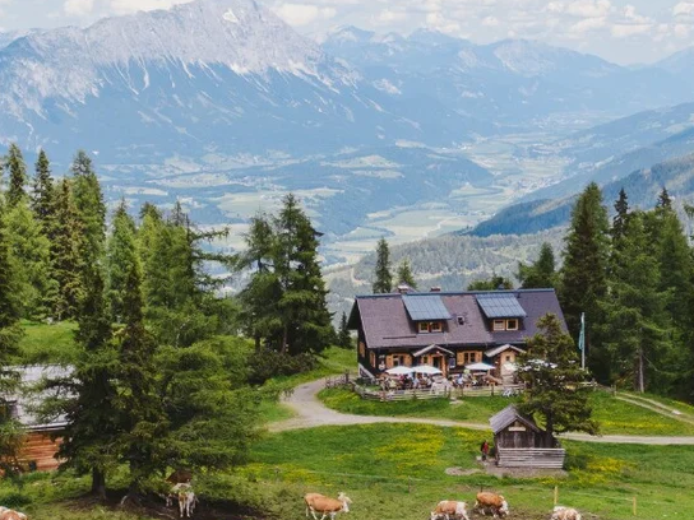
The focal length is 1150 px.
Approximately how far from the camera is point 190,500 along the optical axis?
45.0 meters

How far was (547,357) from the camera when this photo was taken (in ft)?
209

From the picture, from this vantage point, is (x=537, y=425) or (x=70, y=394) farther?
(x=537, y=425)

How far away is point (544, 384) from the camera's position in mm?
62008

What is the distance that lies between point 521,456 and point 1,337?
28.7 metres

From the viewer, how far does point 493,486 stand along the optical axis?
187ft

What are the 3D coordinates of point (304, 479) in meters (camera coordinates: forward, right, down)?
(56.97, -1.79, 10.60)

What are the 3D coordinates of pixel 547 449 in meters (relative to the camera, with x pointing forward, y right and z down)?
(61.50, 10.98, 10.20)

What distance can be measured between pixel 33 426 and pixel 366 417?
23268 mm

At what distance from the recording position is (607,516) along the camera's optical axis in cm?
4809

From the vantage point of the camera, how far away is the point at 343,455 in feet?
215

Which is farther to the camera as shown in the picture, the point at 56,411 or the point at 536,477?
the point at 536,477

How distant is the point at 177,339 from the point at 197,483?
14815 mm

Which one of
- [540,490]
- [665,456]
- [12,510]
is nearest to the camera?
[12,510]

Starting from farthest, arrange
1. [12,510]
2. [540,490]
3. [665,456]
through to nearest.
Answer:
[665,456]
[540,490]
[12,510]

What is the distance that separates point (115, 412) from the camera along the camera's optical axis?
1809 inches

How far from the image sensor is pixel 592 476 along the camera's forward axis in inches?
2339

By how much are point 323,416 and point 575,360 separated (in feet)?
71.4

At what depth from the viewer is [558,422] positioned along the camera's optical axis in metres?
60.9

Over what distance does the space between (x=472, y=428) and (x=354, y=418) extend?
8989mm

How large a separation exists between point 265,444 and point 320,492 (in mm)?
16864

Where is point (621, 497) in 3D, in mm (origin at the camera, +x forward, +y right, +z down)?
(53131, 13002, 11169)

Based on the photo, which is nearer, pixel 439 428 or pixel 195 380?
pixel 195 380
